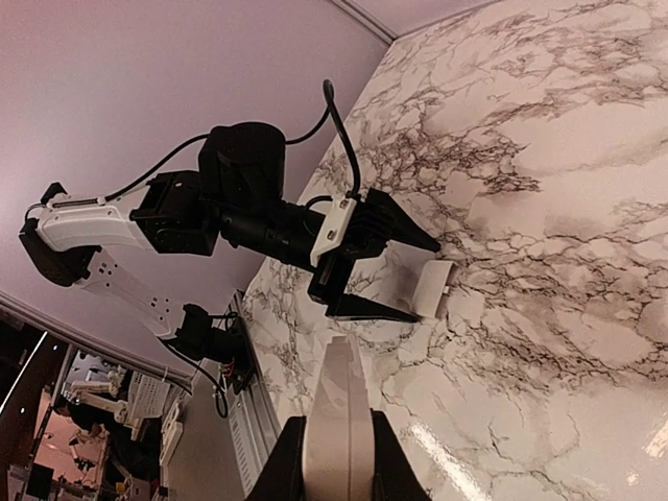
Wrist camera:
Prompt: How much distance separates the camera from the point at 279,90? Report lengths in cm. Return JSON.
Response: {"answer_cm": 74.9}

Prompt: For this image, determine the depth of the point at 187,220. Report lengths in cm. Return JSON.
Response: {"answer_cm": 31.5}

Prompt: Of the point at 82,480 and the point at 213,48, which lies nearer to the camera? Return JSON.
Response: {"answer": "point at 213,48"}

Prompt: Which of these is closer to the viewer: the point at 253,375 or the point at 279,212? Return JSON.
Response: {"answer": "point at 279,212"}

